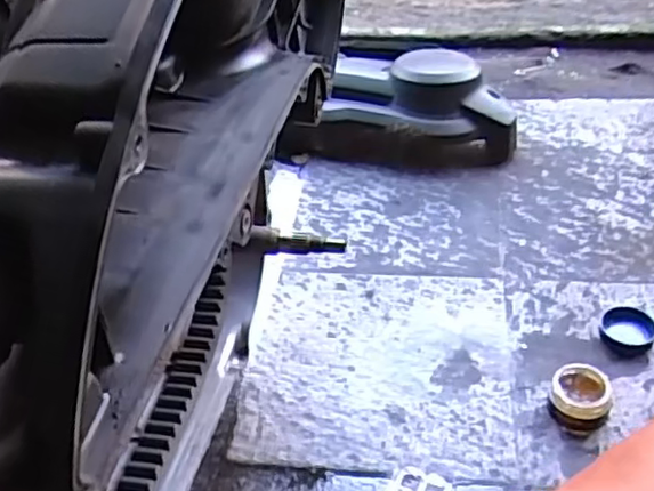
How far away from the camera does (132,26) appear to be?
0.870ft

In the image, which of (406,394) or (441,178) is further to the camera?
(441,178)

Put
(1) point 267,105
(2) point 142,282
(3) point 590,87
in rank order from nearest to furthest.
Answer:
1. (2) point 142,282
2. (1) point 267,105
3. (3) point 590,87

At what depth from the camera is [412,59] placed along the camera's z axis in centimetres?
114.6

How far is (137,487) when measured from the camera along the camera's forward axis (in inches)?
16.81

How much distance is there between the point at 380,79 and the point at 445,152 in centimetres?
16.9

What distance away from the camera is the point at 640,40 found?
1.47m

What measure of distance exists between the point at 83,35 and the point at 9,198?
0.07m

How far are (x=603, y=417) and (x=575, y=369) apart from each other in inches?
2.27

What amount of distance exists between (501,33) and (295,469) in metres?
1.13

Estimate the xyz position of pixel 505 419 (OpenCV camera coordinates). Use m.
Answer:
(0.188, 0.183, 0.772)

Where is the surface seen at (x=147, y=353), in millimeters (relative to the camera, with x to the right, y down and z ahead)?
(-69, 42, 284)

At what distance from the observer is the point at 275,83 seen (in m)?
0.46

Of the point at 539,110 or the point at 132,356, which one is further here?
the point at 539,110

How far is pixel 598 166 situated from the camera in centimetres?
109.3

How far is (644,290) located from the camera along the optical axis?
890 millimetres

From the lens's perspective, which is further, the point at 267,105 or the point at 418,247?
the point at 418,247

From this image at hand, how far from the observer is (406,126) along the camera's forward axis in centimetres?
111.3

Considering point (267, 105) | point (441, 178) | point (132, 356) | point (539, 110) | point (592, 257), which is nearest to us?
point (132, 356)

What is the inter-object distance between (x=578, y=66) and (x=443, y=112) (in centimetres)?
49.5

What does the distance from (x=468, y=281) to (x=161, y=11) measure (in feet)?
2.37

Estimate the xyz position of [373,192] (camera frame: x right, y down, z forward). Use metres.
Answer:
(0.070, -0.079, 1.098)

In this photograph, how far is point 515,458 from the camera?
737mm
